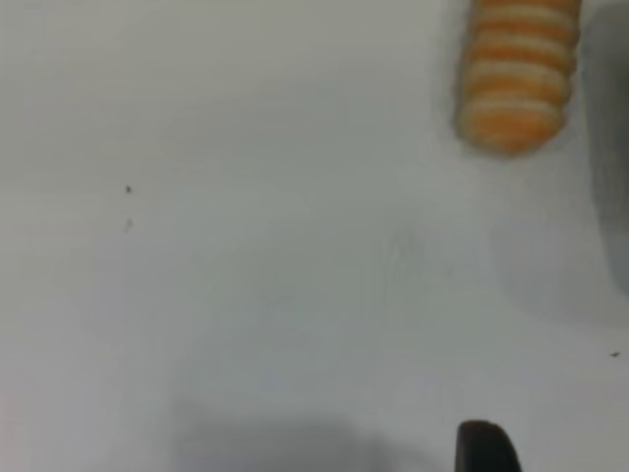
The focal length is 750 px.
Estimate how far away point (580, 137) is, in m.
0.458
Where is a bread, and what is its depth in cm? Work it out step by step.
Pixel: (519, 75)
Opposite edges: (461, 70), (569, 80)
Size in the image = √((569 − 461)² + (80 − 70)²) = 108 px
Actual size ≈ 6.0 cm
Depth = focal length × actual size ÷ size in the image = 750 × 6.0 ÷ 108 = 41.7 cm
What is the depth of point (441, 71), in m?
0.462
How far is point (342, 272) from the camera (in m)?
0.439
